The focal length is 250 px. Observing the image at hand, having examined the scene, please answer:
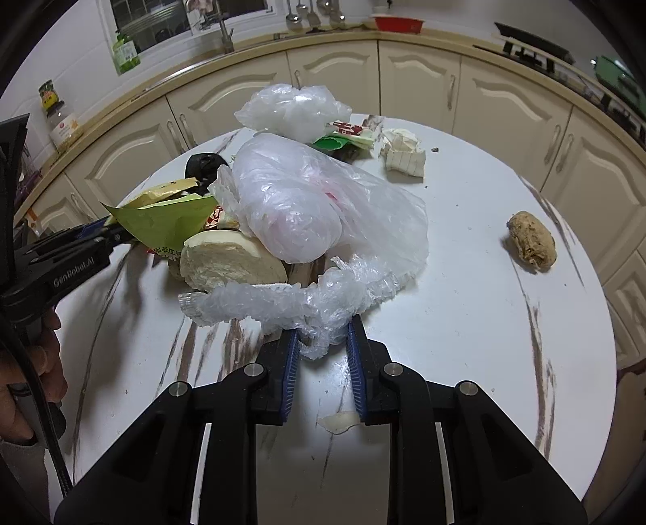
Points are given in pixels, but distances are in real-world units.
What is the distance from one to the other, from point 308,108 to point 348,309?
15.3 centimetres

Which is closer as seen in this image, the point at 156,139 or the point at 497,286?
the point at 497,286

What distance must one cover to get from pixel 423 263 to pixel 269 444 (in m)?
0.13

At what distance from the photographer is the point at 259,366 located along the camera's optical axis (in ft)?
0.26

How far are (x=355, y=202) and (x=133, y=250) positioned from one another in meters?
0.21

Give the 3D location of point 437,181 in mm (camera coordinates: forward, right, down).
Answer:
(190, 102, -68)

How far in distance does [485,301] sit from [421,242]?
0.178 feet

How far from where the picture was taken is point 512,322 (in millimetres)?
111

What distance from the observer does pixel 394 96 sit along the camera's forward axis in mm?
885

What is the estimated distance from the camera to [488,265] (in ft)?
0.45

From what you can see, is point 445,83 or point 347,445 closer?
point 347,445

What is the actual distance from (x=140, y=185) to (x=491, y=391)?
42.2 centimetres

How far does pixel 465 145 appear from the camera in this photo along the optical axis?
0.726ft

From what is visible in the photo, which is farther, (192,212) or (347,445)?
(192,212)

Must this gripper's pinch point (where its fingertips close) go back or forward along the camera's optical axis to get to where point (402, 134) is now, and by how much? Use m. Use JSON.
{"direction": "forward", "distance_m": 0.047}

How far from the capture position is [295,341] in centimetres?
10.0

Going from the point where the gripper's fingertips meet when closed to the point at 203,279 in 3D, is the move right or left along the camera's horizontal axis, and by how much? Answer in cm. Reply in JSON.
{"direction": "left", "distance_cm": 6.5}

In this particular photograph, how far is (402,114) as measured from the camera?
91.7 cm

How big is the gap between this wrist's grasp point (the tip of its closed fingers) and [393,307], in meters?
0.04

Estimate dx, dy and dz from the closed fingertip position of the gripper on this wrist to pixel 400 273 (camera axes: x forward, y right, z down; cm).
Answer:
(0.6, 4.4, -2.9)

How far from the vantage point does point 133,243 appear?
19.5 cm

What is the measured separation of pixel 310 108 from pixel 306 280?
0.13 m

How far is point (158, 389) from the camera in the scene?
0.12 m

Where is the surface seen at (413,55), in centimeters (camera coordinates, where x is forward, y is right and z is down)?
(65.6, 35.6, -77.4)

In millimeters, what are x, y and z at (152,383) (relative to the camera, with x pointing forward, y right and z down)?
(119, -107, 79)

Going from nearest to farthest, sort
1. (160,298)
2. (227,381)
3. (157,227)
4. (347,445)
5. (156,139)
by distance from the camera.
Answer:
(227,381) → (347,445) → (157,227) → (160,298) → (156,139)

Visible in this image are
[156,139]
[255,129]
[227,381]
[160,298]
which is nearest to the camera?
[227,381]
